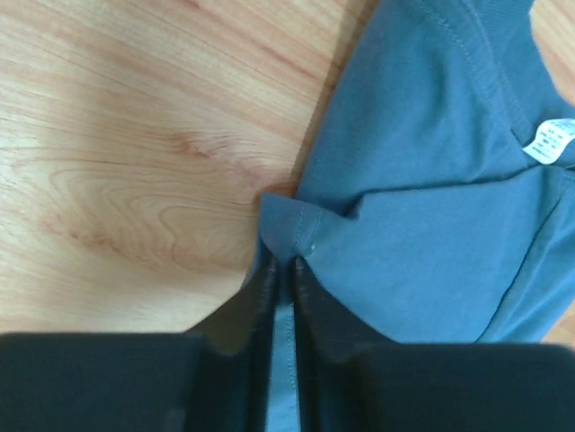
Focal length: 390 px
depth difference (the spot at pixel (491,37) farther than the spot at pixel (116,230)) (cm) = 2.8
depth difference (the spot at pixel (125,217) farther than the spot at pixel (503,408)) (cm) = 9.1
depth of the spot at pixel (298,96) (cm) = 13.2
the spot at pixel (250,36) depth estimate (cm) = 11.7
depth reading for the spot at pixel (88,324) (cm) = 12.9
